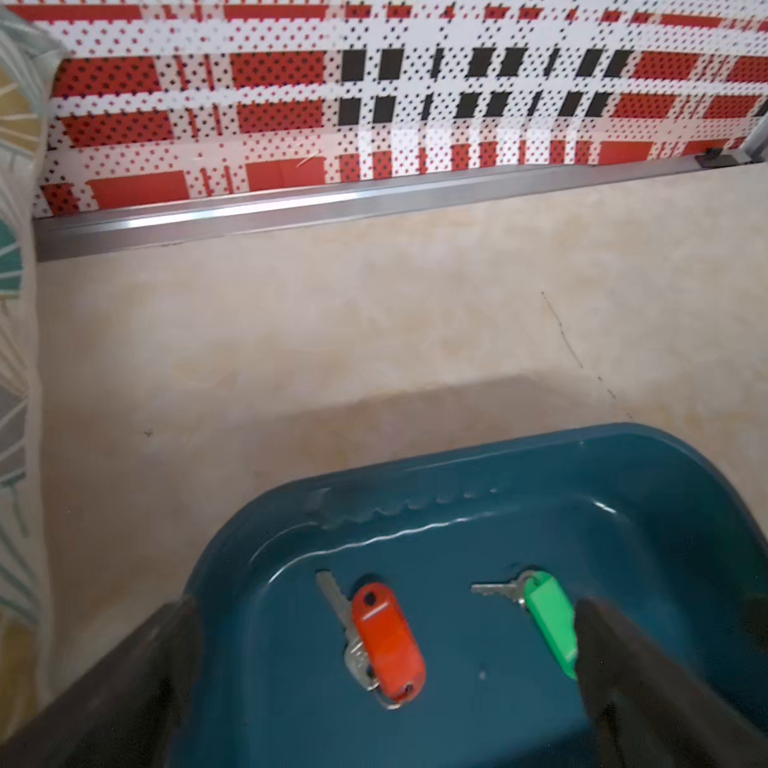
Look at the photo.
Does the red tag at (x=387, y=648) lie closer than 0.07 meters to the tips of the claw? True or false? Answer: False.
